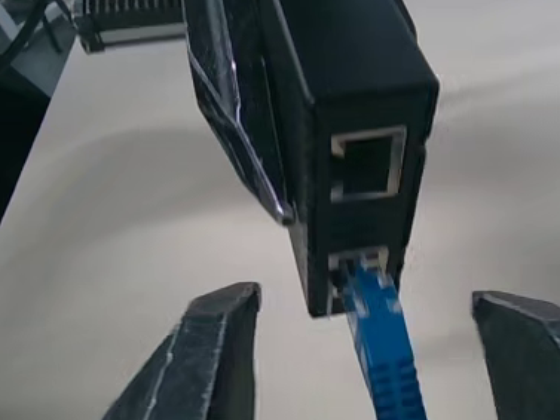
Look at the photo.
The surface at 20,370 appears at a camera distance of twenty-eight centimetres.
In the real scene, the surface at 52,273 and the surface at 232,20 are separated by twenty-four centimetres, point to point.
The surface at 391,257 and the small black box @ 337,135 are three centimetres apart.
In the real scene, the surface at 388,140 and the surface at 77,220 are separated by twenty-eight centimetres, point to point.
